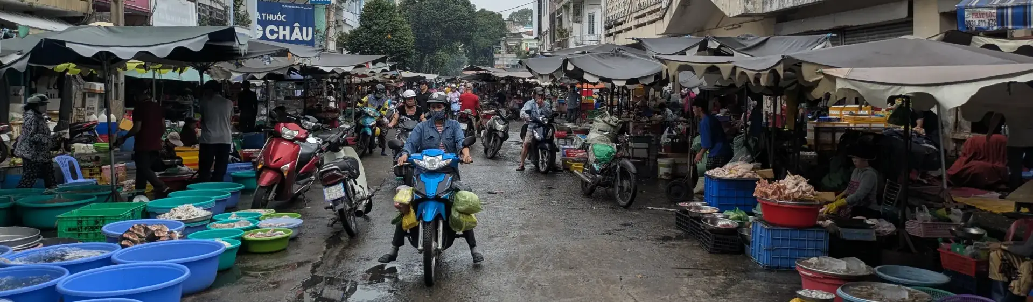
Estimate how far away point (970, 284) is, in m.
5.270
